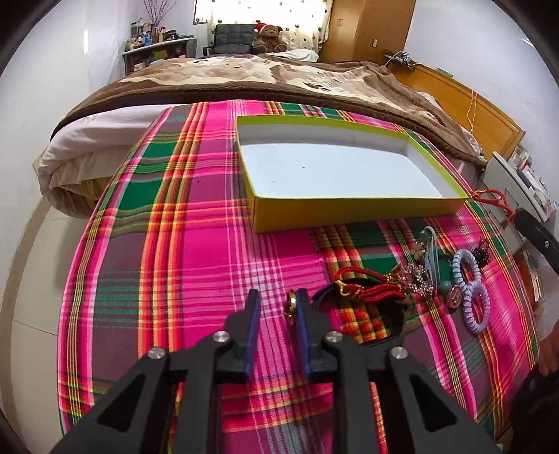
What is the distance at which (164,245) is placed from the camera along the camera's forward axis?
0.456 ft

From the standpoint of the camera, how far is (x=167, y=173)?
0.186 meters

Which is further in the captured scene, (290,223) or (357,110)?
(357,110)

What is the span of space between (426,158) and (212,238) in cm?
32.0

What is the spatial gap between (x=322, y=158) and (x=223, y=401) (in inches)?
9.62

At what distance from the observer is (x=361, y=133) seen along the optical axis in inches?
10.40

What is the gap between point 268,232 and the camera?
15.9 cm

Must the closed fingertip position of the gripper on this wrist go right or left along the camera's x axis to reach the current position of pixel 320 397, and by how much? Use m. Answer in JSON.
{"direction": "right", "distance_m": 0.025}

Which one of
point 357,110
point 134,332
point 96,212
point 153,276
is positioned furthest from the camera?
point 357,110

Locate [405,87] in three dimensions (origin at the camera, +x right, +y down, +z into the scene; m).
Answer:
(0.894, -1.060, 1.006)

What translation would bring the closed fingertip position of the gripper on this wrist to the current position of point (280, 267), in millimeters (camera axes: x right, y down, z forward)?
(3, -17, 13)

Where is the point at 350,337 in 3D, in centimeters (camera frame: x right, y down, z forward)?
(2.9, 3.9, 7.5)

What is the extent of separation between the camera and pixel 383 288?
11.6cm

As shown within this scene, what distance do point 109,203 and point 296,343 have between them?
19.3 cm

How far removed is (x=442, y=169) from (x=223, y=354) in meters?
0.339

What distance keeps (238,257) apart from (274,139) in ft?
0.553

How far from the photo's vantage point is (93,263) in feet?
0.386

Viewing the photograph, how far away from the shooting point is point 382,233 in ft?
0.579

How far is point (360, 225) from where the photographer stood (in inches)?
7.01

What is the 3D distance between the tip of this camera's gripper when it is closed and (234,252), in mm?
41

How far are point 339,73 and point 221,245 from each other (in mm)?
1593

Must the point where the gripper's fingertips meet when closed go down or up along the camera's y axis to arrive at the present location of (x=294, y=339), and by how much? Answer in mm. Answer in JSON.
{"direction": "down", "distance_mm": 23}

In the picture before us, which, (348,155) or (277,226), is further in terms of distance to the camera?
(348,155)

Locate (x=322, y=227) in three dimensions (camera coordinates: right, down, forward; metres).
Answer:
(0.037, -0.011, 0.170)

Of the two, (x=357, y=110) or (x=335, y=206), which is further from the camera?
(x=357, y=110)

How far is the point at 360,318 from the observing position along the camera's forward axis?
12.8cm

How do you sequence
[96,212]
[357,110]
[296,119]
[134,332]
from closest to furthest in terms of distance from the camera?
[134,332]
[96,212]
[296,119]
[357,110]
